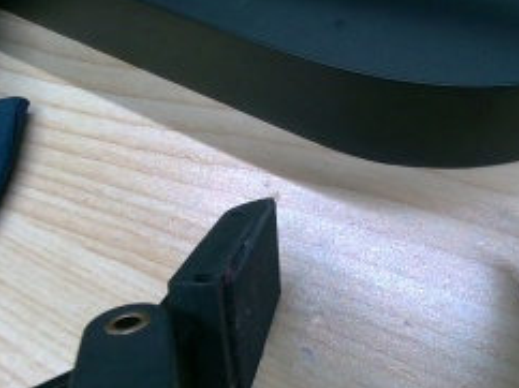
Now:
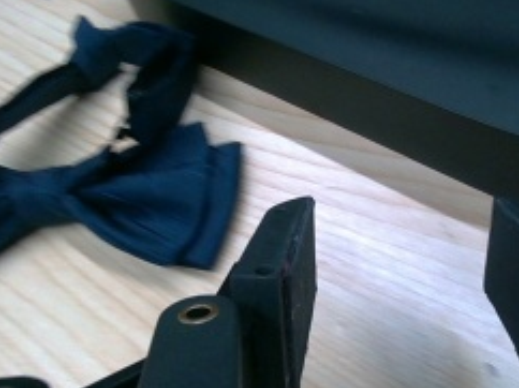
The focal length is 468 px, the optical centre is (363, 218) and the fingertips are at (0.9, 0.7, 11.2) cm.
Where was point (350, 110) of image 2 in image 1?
[173, 58]
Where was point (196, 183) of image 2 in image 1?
out of view
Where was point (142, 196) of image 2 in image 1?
out of view
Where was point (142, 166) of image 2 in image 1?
out of view
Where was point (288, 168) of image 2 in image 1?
[87, 127]
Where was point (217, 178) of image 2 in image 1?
out of view
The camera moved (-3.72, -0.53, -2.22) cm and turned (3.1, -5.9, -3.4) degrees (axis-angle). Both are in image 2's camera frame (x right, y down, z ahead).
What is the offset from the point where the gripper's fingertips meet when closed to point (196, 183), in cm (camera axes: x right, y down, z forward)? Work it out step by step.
Match in image 1: out of view, so can't triangulate
Depth: about 14.8 cm
Right of the camera = (x - centre x) * depth / focal length = (196 - 363) * 14.8 / 468 = -5.3 cm
Down from the camera = (y - centre y) * depth / focal length = (183 - 218) * 14.8 / 468 = -1.1 cm
From the fingertips = (right, down, depth) - fingertips = (-5.3, -1.1, 14.8) - (0.9, 0.7, 11.2) = (-6.2, -1.8, 3.6) cm
Between the fingers? no
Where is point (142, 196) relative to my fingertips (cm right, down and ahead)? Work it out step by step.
Match in image 1: out of view, so can't triangulate
Depth: about 14.5 cm
Right of the camera = (x - centre x) * depth / focal length = (142 - 363) * 14.5 / 468 = -6.8 cm
Down from the camera = (y - centre y) * depth / focal length = (196 - 218) * 14.5 / 468 = -0.7 cm
From the fingertips = (right, down, depth) - fingertips = (-6.8, -0.7, 14.5) - (0.9, 0.7, 11.2) = (-7.7, -1.4, 3.3) cm
Between the fingers? no
